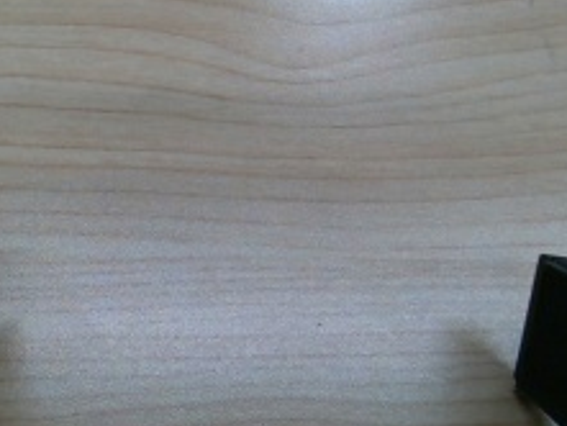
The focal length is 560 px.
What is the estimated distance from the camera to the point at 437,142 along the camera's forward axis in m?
0.13

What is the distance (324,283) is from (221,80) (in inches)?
2.06

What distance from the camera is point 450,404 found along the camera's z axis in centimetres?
9.8

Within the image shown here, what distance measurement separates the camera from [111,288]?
3.93 inches

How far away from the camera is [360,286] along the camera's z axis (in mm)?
107

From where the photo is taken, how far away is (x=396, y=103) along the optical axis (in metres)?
0.13

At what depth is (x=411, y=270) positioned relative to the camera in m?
0.11

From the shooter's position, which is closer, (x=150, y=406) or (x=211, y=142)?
(x=150, y=406)

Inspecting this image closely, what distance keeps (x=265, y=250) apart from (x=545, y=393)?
51 mm

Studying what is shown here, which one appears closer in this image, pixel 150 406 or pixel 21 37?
pixel 150 406

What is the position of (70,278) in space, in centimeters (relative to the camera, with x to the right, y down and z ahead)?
(-4.0, 1.2, 10.0)

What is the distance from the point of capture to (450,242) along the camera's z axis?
11.4cm

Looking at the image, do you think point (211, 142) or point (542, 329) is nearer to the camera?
point (542, 329)

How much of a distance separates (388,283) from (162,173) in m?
0.05

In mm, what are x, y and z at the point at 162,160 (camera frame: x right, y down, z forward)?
(-25, -11, 115)

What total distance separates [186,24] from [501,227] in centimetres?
8.3

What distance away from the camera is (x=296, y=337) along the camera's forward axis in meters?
0.10

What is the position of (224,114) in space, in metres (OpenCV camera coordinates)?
(-0.013, -0.022, 0.123)

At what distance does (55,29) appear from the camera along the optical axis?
12.9 centimetres

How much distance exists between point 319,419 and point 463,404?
0.03 meters

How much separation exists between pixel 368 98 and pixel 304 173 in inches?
0.99
